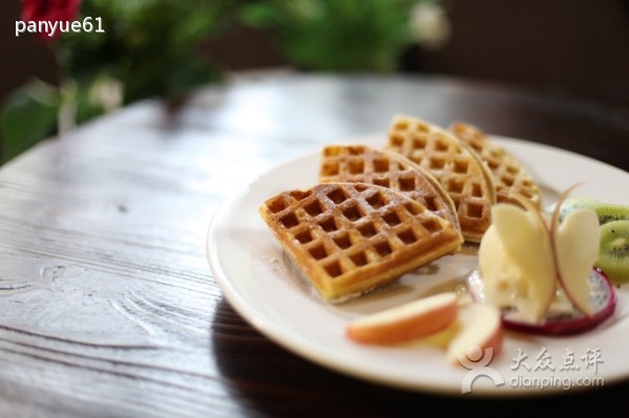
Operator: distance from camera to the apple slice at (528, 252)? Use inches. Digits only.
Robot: 19.2
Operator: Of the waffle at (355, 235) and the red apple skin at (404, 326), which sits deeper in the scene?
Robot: waffle
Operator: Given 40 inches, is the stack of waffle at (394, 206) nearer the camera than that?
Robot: yes
